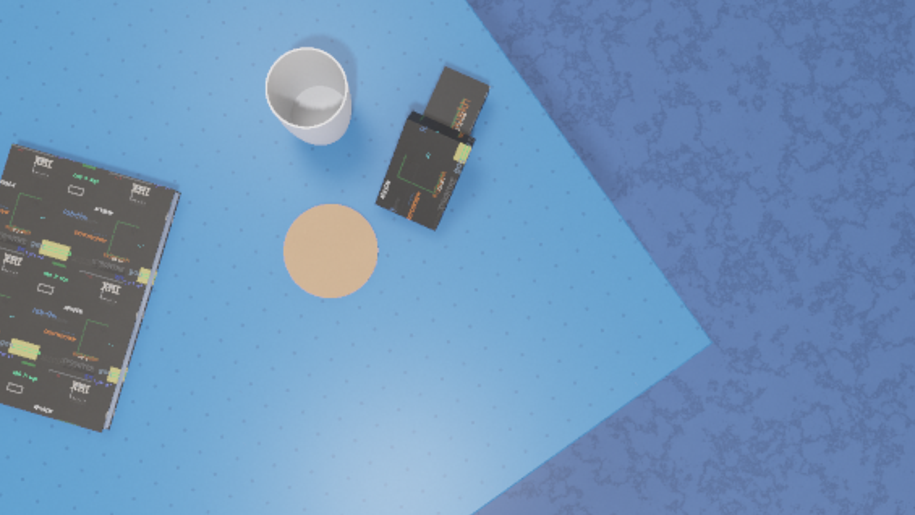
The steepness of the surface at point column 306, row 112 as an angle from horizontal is 0°.
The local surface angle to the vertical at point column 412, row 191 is 55°.
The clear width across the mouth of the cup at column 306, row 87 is 0.065 m.
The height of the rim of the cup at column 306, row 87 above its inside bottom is 0.092 m.
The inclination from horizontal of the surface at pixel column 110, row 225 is 0°.
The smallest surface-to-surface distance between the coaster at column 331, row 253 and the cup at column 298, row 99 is 0.056 m.
